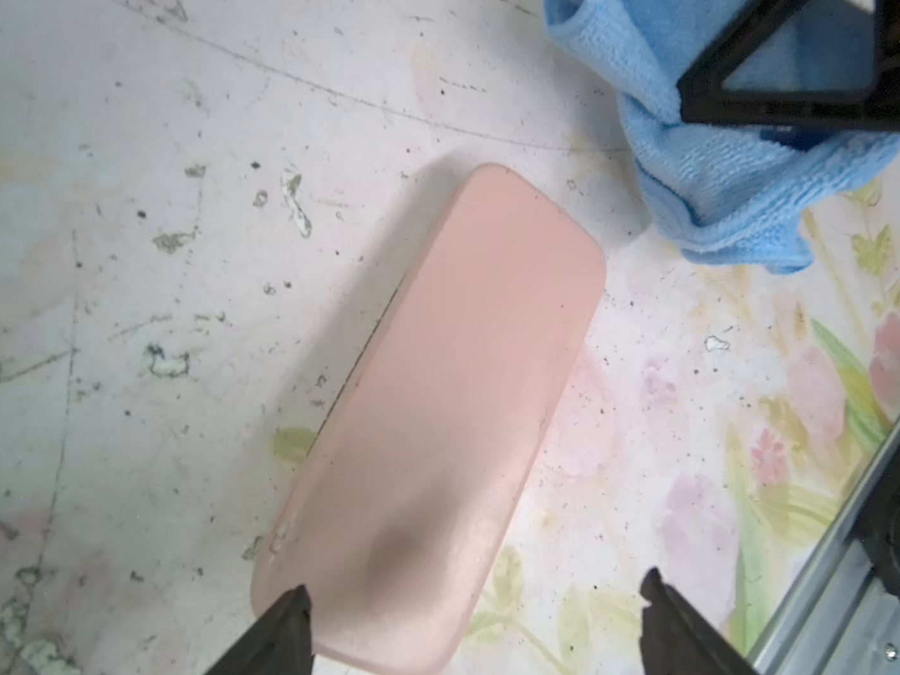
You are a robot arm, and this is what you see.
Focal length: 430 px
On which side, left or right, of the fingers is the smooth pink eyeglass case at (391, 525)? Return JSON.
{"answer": "left"}
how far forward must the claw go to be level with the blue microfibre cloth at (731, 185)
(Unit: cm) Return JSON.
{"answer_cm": 10.1}
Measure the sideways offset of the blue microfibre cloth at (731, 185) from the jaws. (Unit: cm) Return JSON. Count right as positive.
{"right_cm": 8.9}
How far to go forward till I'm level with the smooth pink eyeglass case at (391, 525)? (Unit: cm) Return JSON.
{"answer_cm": 3.7}
